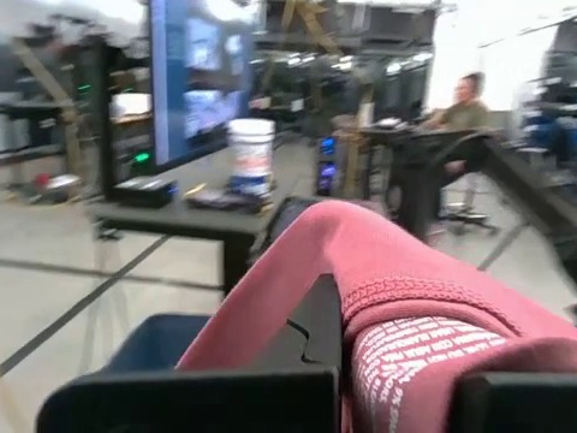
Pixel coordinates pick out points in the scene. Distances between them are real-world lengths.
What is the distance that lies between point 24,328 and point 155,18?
207.9cm

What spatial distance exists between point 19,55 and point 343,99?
3.641 meters

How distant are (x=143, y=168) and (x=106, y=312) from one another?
1.785 meters

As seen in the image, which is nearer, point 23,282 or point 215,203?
point 215,203

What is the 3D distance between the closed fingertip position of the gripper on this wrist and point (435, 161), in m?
0.394

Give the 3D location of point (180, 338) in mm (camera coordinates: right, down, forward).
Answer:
(-155, 177, 567)

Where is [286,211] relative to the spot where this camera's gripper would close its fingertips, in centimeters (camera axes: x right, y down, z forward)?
(-1.9, -3.6, 104.1)

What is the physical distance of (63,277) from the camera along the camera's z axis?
8.827ft

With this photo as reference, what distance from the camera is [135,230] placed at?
97.8 cm

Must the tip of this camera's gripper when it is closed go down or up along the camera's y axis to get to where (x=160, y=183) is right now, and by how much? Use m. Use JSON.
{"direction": "up", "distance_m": 0.105}

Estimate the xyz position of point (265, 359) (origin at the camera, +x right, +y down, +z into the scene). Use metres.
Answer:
(-0.004, 0.023, 0.062)

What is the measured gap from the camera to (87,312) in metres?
2.319

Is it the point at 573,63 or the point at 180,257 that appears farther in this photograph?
the point at 573,63

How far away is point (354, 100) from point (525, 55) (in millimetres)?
2262

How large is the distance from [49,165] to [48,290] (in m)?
2.517

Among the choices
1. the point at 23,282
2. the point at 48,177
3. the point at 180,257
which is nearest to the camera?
the point at 23,282

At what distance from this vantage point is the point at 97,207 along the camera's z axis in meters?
1.009

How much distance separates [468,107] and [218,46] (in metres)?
2.691

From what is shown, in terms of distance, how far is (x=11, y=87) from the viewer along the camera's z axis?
13.699 feet

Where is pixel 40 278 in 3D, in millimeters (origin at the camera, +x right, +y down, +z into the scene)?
(-1670, 418, 2679)

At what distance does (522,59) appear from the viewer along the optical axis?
4.862 meters

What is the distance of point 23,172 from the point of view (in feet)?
14.543

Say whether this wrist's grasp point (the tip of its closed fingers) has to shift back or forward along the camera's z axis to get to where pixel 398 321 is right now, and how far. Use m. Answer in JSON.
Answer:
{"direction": "back", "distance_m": 0.034}

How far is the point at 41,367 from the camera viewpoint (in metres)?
1.879

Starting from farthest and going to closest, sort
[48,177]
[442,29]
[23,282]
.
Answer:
[442,29], [48,177], [23,282]

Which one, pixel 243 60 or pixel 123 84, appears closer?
pixel 123 84

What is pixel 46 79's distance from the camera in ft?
13.513
